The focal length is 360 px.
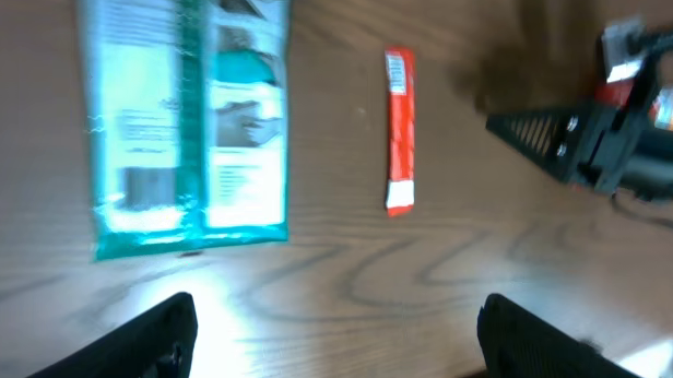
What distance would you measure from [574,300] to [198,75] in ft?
1.934

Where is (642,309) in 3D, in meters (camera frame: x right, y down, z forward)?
(0.550, 0.217, 0.633)

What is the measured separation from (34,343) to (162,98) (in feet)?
0.626

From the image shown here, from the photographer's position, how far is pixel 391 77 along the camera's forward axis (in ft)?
1.084

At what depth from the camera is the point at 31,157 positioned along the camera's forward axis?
0.225 meters

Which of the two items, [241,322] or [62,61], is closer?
[62,61]

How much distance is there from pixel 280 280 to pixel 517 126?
246 mm

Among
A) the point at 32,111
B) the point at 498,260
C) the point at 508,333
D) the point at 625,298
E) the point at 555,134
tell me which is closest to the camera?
the point at 508,333

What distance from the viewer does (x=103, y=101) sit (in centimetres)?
23.0

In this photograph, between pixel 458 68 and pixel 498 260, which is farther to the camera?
pixel 498 260

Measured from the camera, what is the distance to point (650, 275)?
625 mm

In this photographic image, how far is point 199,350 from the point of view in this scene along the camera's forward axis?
0.294 metres

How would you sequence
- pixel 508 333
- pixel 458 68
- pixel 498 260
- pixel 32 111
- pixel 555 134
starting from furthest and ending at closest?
pixel 498 260 > pixel 458 68 > pixel 555 134 > pixel 32 111 > pixel 508 333

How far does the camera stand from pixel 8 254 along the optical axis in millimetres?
228

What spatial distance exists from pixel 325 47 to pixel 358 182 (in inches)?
4.85

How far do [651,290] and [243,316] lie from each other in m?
0.731

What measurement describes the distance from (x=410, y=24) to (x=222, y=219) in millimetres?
243

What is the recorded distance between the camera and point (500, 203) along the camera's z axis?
1.394 ft

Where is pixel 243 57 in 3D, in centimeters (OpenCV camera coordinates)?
(-6.8, -9.6, 25.7)

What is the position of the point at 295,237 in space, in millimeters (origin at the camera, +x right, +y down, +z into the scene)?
(-36, 43, 316)

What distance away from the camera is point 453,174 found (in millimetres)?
385

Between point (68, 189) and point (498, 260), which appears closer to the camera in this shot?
point (68, 189)

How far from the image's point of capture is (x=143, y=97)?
23.5 centimetres
